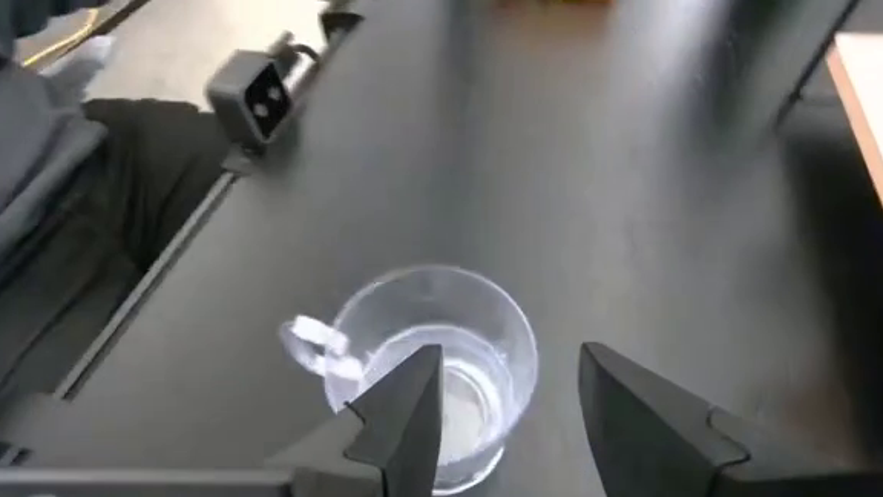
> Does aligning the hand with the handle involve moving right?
No
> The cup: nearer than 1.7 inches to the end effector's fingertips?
No
